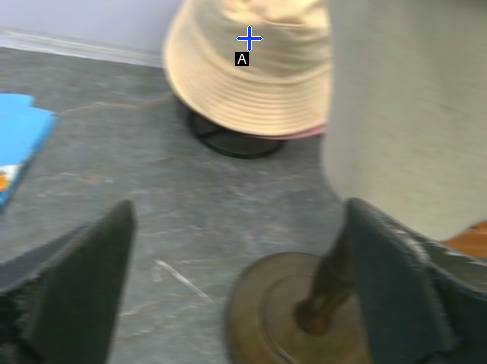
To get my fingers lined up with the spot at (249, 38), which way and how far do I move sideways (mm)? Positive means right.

+9

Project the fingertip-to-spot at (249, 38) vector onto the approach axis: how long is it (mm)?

283

